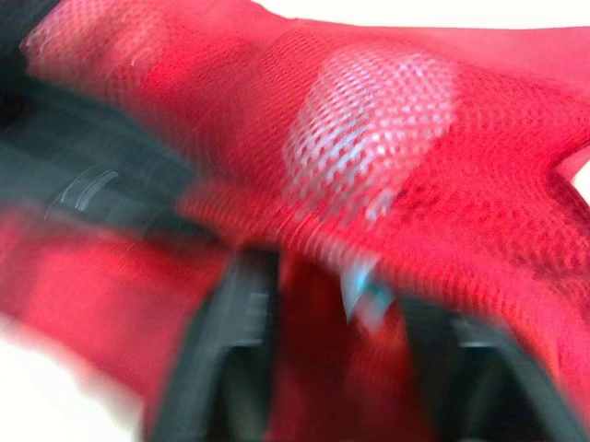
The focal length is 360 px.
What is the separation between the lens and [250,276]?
6.6 centimetres

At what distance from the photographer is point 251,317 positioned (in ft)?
0.20

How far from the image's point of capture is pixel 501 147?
0.291 feet

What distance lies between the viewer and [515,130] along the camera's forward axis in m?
0.09

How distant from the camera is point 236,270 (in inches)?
2.62

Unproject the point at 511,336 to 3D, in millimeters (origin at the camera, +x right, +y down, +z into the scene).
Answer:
(36, 20, 59)

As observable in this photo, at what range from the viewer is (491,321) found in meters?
0.06

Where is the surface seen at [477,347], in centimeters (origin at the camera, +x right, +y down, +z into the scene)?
(3.1, 2.2, 6.0)

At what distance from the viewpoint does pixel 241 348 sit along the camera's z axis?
5.6 centimetres

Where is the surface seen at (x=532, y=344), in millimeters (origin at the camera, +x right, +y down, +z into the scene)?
(40, 21, 60)

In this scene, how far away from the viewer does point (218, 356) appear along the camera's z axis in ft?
0.18

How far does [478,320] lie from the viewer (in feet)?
0.21
